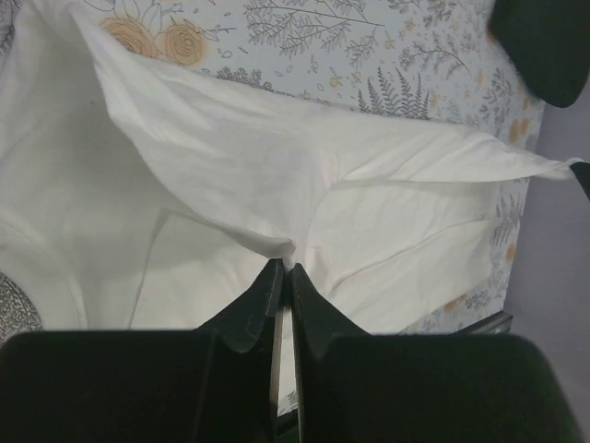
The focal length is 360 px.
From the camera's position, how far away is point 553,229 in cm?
67.3

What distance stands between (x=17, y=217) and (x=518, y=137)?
70.1 cm

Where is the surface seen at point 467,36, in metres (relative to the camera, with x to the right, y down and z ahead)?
(0.232, -0.242, 0.460)

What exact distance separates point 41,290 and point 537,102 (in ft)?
2.538

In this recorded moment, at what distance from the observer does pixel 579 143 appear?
0.632 m

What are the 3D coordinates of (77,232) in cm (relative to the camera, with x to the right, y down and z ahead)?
(-13.7, 0.5, 23.4)

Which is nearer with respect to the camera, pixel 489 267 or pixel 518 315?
pixel 489 267

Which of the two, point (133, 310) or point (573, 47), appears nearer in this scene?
point (133, 310)

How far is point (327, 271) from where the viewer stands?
387mm

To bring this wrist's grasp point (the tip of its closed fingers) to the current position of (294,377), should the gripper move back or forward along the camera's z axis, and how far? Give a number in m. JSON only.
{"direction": "back", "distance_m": 0.100}

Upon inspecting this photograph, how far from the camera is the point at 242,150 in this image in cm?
27.2

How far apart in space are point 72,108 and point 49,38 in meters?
0.039

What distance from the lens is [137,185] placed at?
251 mm

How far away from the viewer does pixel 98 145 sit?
0.230 m

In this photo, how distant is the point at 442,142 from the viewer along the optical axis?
1.418 feet

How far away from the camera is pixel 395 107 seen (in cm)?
40.2

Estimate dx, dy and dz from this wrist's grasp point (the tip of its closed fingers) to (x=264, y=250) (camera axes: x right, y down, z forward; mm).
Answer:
(-12, -3, 57)

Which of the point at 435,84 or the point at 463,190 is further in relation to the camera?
the point at 463,190

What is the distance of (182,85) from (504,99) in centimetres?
52.3

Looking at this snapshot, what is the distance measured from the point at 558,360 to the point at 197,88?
0.835m

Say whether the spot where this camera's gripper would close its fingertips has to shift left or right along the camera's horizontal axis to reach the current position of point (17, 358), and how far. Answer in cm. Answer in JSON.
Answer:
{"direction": "left", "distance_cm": 2.4}

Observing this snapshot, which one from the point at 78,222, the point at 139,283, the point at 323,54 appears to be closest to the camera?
the point at 78,222

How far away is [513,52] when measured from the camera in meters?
0.519

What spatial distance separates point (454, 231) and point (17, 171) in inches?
20.71

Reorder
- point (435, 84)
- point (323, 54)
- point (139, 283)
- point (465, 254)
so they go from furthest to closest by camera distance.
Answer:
1. point (465, 254)
2. point (435, 84)
3. point (323, 54)
4. point (139, 283)

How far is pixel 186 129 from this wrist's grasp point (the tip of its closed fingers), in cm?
14.2

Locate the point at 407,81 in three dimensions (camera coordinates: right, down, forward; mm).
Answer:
(134, -161, 404)
